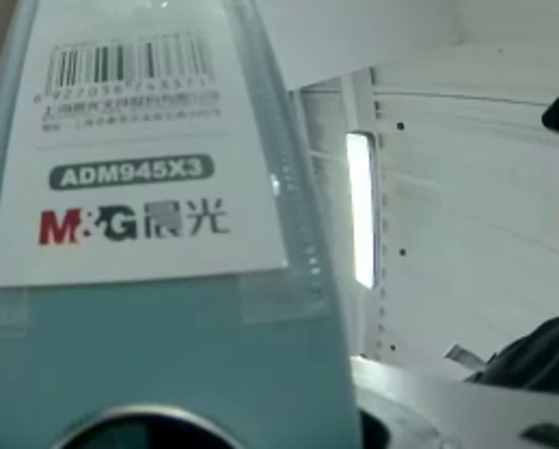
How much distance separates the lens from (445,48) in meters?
1.81

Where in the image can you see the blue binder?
(141, 67)

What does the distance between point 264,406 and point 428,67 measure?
2331 mm

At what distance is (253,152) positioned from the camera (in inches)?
3.15

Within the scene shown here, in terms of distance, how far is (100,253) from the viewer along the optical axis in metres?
0.06

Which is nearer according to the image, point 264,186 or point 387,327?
point 264,186

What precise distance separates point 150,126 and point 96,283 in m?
0.04

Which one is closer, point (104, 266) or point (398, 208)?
point (104, 266)

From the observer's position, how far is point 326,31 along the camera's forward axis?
1.20 meters

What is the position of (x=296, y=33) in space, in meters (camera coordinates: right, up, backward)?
(0.099, 0.693, -1.122)

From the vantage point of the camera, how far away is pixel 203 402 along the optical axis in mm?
60

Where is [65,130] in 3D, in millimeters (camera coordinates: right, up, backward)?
(-52, 23, -66)

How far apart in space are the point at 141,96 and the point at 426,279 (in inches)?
115.84

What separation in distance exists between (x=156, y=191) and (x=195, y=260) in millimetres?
18

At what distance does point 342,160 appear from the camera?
2808 mm

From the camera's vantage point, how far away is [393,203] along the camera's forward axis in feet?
8.85

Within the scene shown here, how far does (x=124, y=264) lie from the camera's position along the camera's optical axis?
63mm

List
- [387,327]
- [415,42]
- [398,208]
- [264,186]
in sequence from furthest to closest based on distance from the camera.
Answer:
[387,327], [398,208], [415,42], [264,186]
